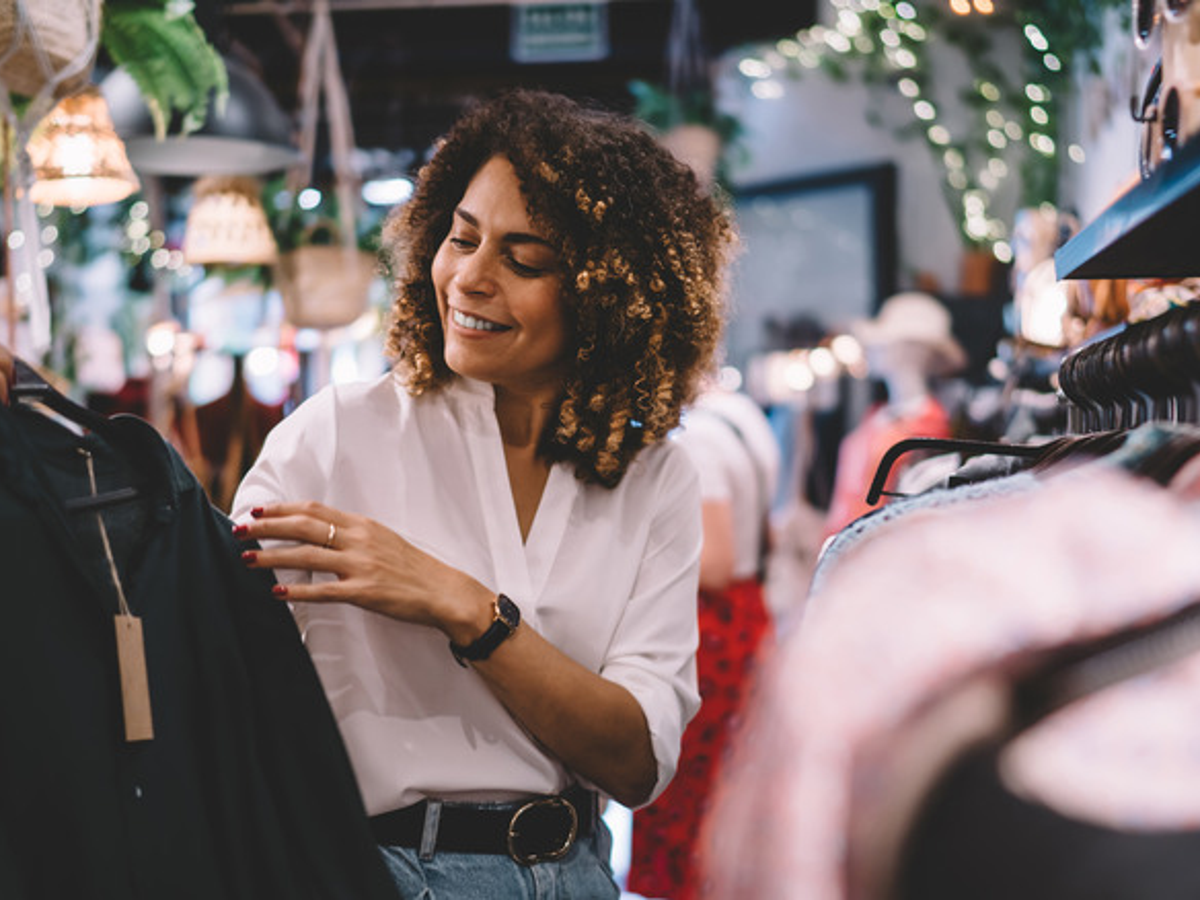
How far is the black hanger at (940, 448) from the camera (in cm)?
150.7
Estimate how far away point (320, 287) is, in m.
4.203
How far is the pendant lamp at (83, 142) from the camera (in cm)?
257.8
